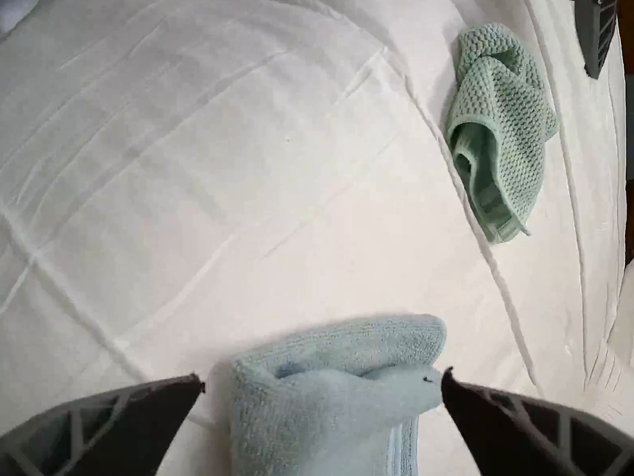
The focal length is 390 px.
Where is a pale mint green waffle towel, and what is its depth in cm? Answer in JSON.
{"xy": [487, 120], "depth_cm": 23.3}
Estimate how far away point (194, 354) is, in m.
0.16
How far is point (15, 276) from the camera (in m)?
0.15
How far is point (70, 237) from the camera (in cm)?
16.2
